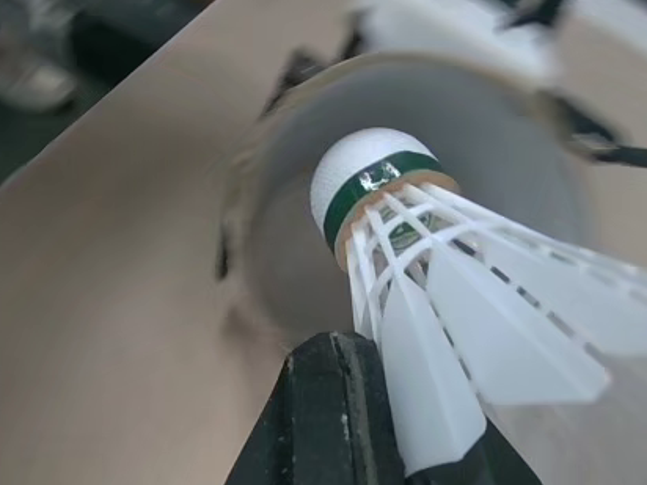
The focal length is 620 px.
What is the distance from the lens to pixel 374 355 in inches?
2.98

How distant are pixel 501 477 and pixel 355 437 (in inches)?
0.60

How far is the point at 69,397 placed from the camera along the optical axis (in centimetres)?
19.2

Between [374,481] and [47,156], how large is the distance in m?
0.23

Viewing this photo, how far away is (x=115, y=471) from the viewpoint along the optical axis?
182 millimetres

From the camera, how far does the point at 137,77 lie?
29.7 centimetres

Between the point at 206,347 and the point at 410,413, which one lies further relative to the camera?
the point at 206,347

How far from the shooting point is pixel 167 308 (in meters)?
0.23

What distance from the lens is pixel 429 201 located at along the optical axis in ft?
0.35

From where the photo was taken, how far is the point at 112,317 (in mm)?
215

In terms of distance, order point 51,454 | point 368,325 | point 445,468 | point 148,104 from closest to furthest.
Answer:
point 445,468, point 368,325, point 51,454, point 148,104

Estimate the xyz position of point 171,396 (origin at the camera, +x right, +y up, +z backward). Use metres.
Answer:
(-0.052, -0.052, -0.205)

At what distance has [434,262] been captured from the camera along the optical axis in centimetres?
9.1

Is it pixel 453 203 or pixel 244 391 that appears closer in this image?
pixel 453 203

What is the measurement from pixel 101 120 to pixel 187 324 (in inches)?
4.23

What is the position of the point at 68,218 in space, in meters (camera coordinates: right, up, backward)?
(-0.098, 0.009, -0.234)

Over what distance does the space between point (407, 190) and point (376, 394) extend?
0.167 ft

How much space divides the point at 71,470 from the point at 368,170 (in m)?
0.13

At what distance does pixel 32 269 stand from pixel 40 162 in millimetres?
53

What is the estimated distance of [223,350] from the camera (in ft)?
0.73

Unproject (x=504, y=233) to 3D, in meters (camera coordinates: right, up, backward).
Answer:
(0.028, 0.001, -0.097)

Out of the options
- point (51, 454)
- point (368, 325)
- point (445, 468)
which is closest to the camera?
point (445, 468)

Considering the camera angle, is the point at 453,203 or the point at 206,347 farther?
the point at 206,347
